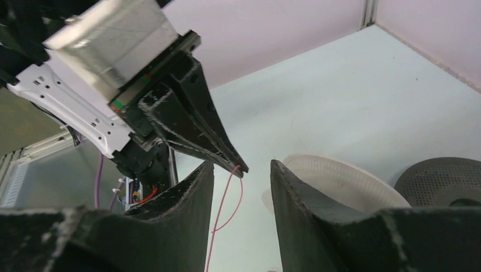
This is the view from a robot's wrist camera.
**Question:** How far past the fingertips, in the pointing direction, is the grey spool @ column 439, row 182?
**Answer:** I'd say 10.5 centimeters.

**Question:** How far is the white perforated spool @ column 343, row 181 beyond where the jaws currently end, along the gripper axis?
**Answer:** That'd be 8.2 centimeters.

**Question:** quick check: the white perforated spool @ column 343, row 181 left or right of the tool tip
**Answer:** Right, no doubt.

**Question:** Looking down from my wrist, is the grey spool @ column 439, row 182 off to my left? Answer yes or no.
**Answer:** No.

